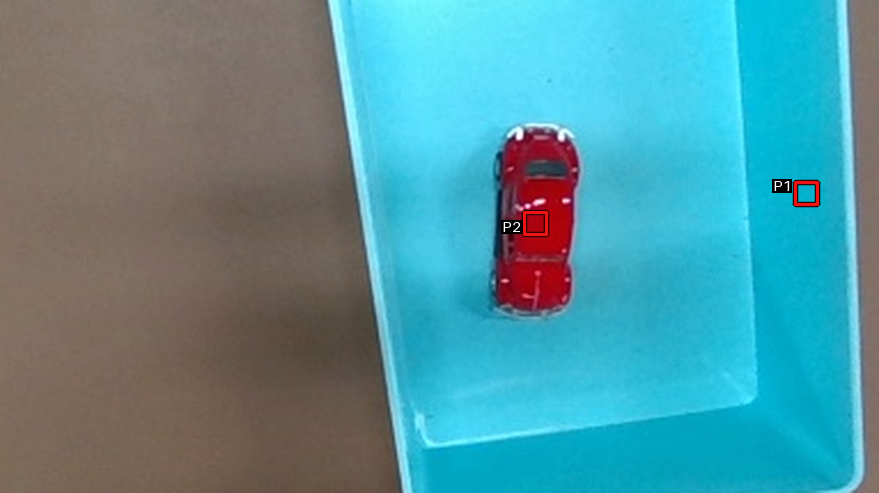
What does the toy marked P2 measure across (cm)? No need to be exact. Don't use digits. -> Four centimetres.
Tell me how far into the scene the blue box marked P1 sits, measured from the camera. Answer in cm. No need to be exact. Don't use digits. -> Forty-seven centimetres.
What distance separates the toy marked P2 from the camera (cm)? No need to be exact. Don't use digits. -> Fifty centimetres.
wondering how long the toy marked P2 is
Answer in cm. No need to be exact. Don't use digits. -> Eleven centimetres.
